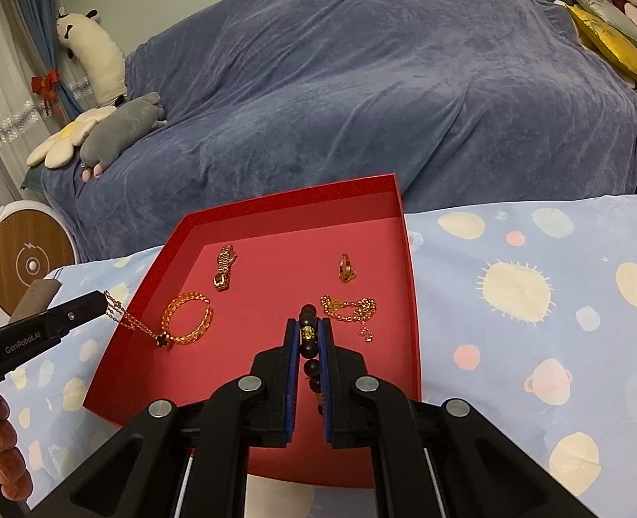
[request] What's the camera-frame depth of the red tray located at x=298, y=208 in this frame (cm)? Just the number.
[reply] 29.1
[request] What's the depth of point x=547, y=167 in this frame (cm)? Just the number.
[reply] 54.4
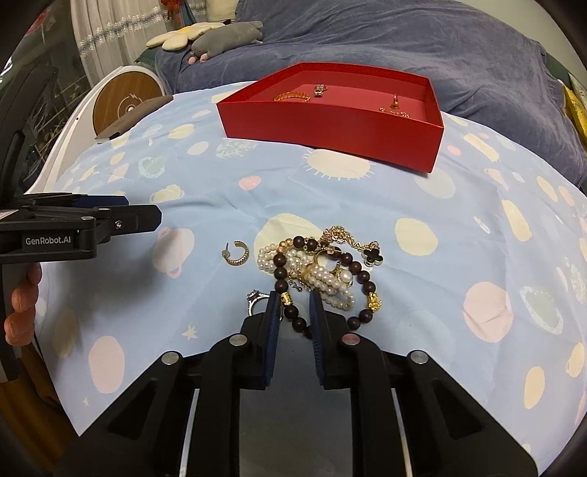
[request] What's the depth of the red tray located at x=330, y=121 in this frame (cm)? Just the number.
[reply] 18.4
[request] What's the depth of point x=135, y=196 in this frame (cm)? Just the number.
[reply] 20.7
